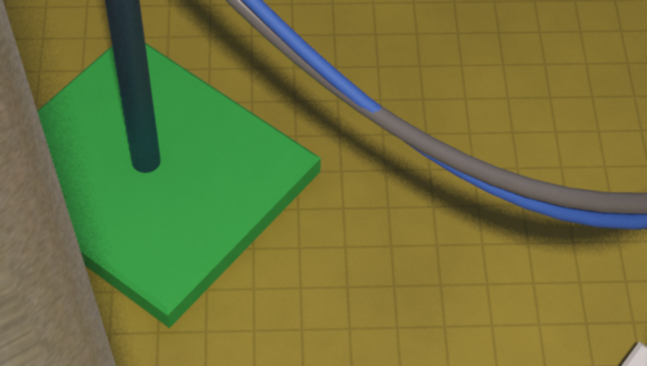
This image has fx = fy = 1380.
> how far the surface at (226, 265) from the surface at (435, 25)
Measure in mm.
Around 167 millimetres, point to point.
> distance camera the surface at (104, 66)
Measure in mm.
That's 624 millimetres.
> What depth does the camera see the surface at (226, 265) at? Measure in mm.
It's 580 millimetres away.
